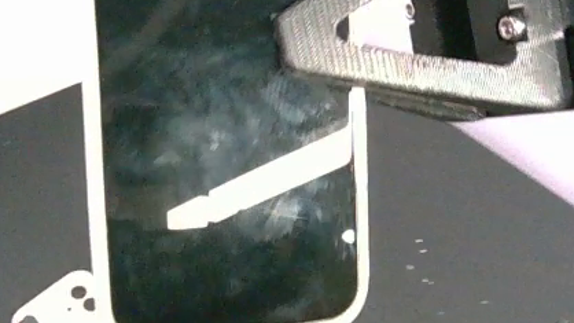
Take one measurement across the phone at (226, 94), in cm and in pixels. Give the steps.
Real span ≈ 7.0 cm
Edge pixels: (101, 96), (362, 93)
Span in pixels = sqrt((362 - 101)^2 + (96 - 93)^2) = 261 px
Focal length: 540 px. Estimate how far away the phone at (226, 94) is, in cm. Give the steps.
Distance from the camera = focal length * real span / span in pixels = 540 * 7.0 / 261 = 14.5 cm
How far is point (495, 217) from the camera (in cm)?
66.5
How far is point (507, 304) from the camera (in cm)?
57.9
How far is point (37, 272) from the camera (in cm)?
49.4
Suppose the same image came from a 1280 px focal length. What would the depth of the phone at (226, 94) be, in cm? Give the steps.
Distance from the camera = focal length * real span / span in pixels = 1280 * 7.0 / 261 = 34.3 cm
